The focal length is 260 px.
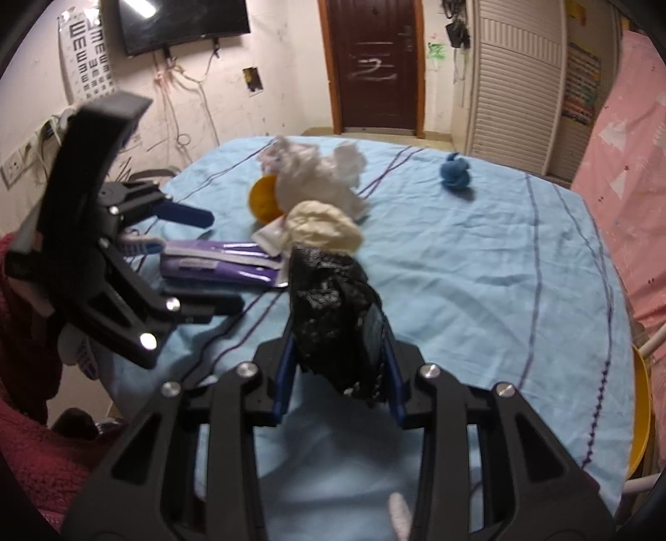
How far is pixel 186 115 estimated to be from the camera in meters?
0.96

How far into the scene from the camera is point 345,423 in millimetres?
105

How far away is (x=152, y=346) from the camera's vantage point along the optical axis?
8.7 centimetres

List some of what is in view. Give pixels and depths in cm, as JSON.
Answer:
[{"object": "worktop", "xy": [479, 266], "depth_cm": 16.4}, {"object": "crumpled black plastic bag", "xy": [333, 308], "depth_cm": 9.3}]

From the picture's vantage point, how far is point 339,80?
6.619ft

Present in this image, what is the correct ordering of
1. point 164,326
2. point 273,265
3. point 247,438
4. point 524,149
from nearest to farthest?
1. point 247,438
2. point 164,326
3. point 273,265
4. point 524,149

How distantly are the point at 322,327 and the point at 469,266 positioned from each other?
0.411 feet

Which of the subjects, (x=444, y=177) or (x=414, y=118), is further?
(x=414, y=118)

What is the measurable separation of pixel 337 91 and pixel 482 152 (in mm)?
1452

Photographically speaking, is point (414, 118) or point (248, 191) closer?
point (248, 191)

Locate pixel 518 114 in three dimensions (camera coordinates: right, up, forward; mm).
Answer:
(1308, 1067, 1264)

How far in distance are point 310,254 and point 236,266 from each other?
0.267ft

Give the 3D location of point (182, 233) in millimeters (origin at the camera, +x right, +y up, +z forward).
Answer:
(-154, 29, 222)

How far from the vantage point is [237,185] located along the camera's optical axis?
277mm

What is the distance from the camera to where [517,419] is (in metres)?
0.05

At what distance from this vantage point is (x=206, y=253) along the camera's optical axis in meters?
0.17

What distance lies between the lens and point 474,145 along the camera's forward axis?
158.7 centimetres

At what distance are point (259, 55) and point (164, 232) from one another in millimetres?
1916
